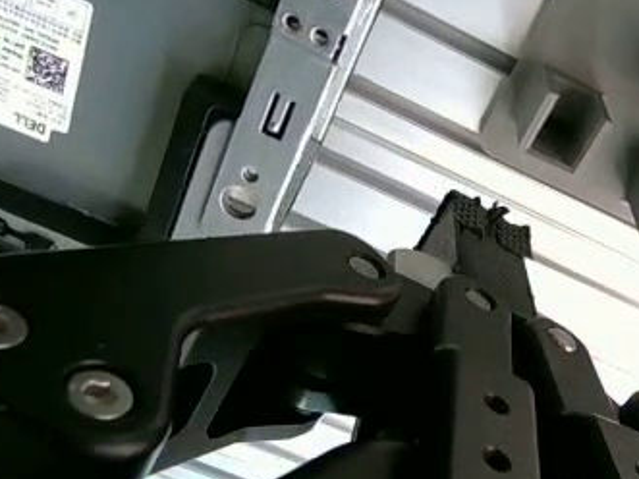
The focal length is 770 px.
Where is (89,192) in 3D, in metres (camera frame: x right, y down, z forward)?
(-0.064, -0.013, 0.228)

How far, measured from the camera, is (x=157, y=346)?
3.25 inches

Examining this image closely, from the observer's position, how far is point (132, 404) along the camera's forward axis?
7.4 centimetres

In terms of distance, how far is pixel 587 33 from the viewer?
326 mm

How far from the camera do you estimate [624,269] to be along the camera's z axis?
15.01 inches

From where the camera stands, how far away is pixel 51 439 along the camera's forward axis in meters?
0.069

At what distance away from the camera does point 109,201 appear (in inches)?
8.99

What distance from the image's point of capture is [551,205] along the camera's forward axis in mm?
373

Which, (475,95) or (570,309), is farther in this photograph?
(570,309)

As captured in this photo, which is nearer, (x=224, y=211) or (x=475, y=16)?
(x=224, y=211)

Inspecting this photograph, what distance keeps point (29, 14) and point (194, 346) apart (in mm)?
147

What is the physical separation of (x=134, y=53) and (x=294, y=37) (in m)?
0.048

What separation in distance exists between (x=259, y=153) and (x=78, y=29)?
0.183 feet

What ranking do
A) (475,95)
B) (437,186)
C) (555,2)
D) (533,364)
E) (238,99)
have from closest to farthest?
(533,364)
(238,99)
(555,2)
(475,95)
(437,186)

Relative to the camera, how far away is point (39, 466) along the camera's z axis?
0.230 ft

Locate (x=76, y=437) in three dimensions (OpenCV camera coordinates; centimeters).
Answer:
(-2.1, 1.7, 6.9)

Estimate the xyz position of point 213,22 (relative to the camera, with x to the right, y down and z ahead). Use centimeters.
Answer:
(-2.5, -5.3, 19.8)

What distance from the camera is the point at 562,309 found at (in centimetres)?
39.9

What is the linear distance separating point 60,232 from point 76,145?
0.081ft

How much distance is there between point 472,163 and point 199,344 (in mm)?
297

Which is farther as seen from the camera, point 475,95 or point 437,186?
point 437,186

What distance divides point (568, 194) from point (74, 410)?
0.331 meters

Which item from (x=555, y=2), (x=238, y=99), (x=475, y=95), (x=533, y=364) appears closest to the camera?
(x=533, y=364)
